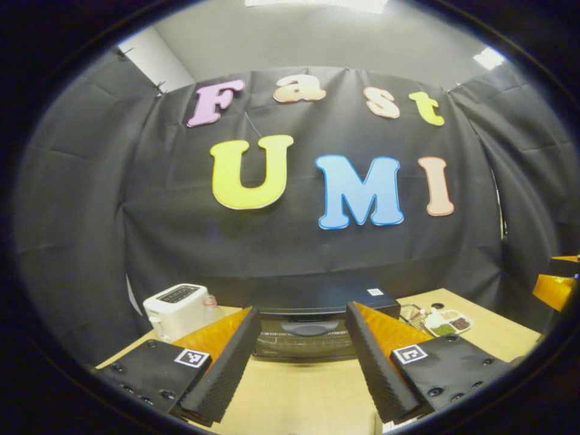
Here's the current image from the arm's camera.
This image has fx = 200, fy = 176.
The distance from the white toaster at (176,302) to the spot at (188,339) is 46 centimeters.
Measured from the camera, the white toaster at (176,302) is 42 centimeters away.
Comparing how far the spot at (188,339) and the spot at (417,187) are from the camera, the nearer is the spot at (188,339).
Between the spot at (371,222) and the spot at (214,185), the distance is 67 centimeters.
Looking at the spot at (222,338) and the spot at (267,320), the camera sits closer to the spot at (222,338).
